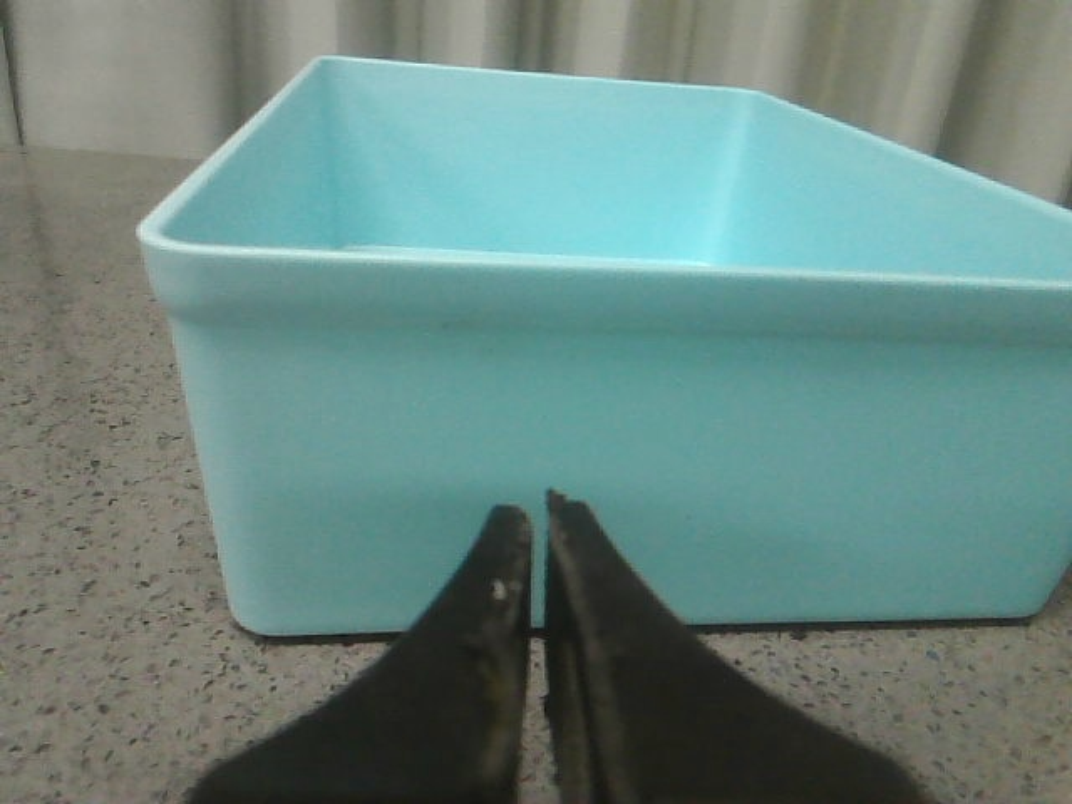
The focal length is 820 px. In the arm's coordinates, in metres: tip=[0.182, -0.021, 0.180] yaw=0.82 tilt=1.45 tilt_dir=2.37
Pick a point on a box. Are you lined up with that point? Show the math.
Box: pixel (724, 317)
Spot straight below the gripper: below the image
Offset right in the image ≈ 0.036 m
Offset up in the image ≈ 0.067 m
Image right, in the arm's axes = (cos(yaw), sin(yaw)) = (cos(0.82), sin(0.82)) = (0.682, 0.731)
Image up, in the arm's axes = (-sin(yaw), cos(yaw)) = (-0.731, 0.682)
Move = offset right * image right + offset up * image up = 0.036 * (0.682, 0.731) + 0.067 * (-0.731, 0.682) = (-0.024, 0.072) m
Goal = tip + move = (0.182, -0.021) + (-0.024, 0.072) = (0.158, 0.051) m
Distance to move = sqrt((-0.024)^2 + 0.072^2) = 0.076 m
Lined up (within 0.02 m)? 0.076 >= 0.02, so no
